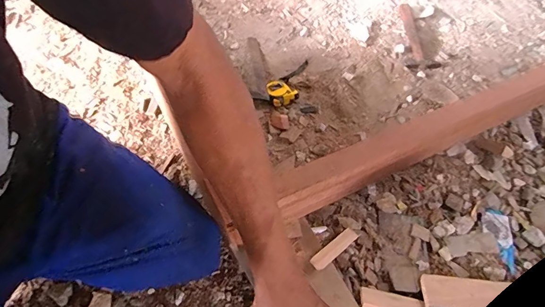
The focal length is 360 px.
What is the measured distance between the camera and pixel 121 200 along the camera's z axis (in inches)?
19.95

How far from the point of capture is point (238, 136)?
1.133ft

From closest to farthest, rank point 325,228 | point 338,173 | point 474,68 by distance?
point 338,173 → point 325,228 → point 474,68

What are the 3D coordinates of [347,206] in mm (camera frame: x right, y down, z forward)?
(145, 102, 706)

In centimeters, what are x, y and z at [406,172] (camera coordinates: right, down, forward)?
(28.3, 3.9, 76.4)

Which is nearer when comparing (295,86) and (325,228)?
(325,228)

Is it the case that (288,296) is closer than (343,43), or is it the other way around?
(288,296)

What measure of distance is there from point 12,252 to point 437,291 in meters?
0.617

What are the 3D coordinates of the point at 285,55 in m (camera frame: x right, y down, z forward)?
(0.037, -0.269, 1.002)

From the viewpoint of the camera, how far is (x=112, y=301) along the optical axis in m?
0.597

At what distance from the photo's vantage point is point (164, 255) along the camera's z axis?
53.9 centimetres

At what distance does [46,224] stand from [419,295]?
1.867 ft

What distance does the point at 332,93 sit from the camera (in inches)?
36.02

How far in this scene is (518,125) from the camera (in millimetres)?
869

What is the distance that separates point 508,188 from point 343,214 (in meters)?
0.372

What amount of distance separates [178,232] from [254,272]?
0.706 ft

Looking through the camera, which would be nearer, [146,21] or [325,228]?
[146,21]

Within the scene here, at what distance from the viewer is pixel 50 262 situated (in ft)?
1.518

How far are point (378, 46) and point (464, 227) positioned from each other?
0.570 m

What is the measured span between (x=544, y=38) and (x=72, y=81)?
136.2cm

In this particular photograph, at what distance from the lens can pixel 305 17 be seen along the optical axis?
3.610ft

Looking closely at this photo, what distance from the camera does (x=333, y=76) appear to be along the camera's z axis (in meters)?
0.953

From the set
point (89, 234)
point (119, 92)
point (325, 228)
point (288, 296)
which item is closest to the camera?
point (288, 296)
